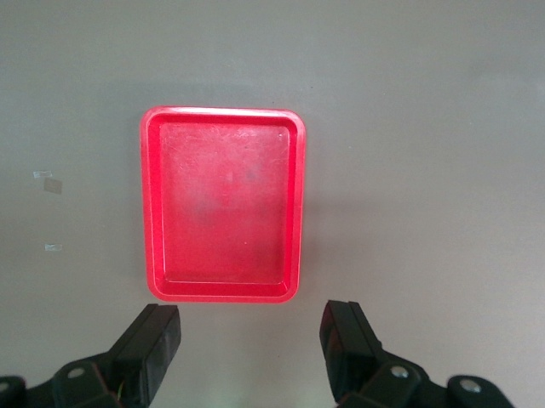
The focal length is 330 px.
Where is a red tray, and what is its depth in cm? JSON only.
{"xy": [222, 169], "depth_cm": 56.6}
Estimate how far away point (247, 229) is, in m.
0.59
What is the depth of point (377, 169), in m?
0.57
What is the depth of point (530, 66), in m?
0.55
